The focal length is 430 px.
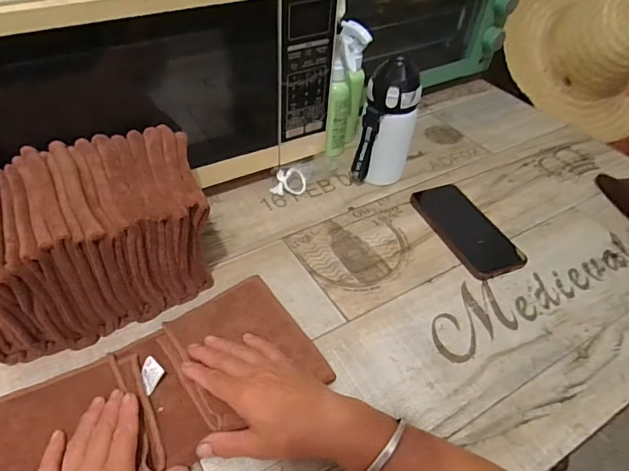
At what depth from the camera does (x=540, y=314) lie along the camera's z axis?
0.498 metres

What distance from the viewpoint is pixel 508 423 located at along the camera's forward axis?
1.336 ft

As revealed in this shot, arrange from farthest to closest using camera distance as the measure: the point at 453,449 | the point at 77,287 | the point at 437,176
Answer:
1. the point at 437,176
2. the point at 77,287
3. the point at 453,449

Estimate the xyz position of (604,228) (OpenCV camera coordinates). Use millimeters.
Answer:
(392, -8, 607)

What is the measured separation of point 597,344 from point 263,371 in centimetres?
36.2

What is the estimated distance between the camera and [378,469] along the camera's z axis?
0.319m

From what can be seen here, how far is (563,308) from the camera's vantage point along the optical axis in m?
0.508

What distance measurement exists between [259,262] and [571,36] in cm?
76.6

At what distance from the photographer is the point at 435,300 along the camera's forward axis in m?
0.505

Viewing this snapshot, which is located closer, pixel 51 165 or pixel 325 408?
pixel 325 408

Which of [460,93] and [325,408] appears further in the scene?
[460,93]

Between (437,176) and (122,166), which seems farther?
(437,176)

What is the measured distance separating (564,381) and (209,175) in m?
0.473

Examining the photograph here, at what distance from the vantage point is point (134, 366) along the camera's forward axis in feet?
1.341

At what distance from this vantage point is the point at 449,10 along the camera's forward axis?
0.799 m

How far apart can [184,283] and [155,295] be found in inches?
1.27

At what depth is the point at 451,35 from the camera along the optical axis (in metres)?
0.824

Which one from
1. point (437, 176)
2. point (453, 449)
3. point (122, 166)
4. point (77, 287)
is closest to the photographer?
point (453, 449)

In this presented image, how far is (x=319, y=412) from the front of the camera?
1.098 feet

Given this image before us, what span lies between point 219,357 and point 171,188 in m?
0.168

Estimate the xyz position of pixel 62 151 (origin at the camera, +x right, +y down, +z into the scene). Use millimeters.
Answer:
(-256, -85, 430)

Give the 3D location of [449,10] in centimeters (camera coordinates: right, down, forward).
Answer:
(23.7, -40.0, 79.9)

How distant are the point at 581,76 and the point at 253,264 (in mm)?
756
